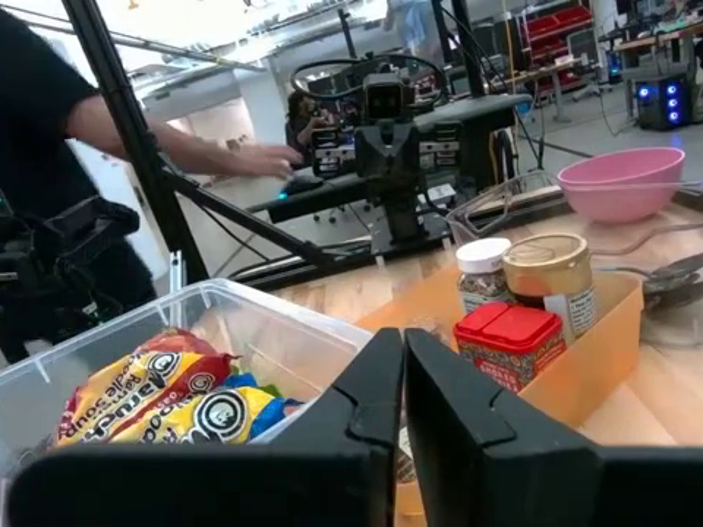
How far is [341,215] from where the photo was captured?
1312mm

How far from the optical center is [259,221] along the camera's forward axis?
76.7cm

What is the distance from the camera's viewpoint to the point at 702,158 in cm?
339.7

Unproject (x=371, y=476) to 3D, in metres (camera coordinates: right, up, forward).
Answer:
(0.001, -0.016, 0.036)

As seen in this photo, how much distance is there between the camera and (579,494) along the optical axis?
0.124 ft

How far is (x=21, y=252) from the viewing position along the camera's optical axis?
2.336 feet

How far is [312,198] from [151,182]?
0.55 meters

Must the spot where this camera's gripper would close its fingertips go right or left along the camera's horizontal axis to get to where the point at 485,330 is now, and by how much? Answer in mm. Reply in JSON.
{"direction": "right", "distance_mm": 78}

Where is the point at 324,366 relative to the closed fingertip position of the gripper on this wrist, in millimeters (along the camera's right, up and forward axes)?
(-26, -35, 139)

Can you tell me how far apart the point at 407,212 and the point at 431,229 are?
0.05 meters

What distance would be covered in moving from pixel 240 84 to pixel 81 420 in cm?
529.1

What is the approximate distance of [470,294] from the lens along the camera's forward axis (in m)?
0.39

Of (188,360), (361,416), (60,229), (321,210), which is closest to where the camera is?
(361,416)

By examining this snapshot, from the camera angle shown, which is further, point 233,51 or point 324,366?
point 233,51

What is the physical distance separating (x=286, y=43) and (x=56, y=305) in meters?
4.83

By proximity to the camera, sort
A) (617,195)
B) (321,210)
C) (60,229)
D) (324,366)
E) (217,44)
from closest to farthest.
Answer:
(324,366), (617,195), (60,229), (321,210), (217,44)

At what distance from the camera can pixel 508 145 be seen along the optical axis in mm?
1369

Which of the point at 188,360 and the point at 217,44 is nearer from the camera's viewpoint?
the point at 188,360

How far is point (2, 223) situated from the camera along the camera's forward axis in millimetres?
712

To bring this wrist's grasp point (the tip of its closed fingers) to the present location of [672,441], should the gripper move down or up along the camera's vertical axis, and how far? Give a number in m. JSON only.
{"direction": "down", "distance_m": 0.093}

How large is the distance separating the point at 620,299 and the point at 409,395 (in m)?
0.32

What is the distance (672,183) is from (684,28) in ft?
16.72

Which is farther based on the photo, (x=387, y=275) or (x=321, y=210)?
(x=321, y=210)

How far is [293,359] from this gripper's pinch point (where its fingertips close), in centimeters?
18.2

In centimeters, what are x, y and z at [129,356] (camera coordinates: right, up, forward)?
(-14.2, -5.9, 30.6)

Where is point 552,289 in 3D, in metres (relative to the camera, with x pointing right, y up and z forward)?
(0.137, -0.017, 0.322)

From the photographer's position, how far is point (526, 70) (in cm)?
576.9
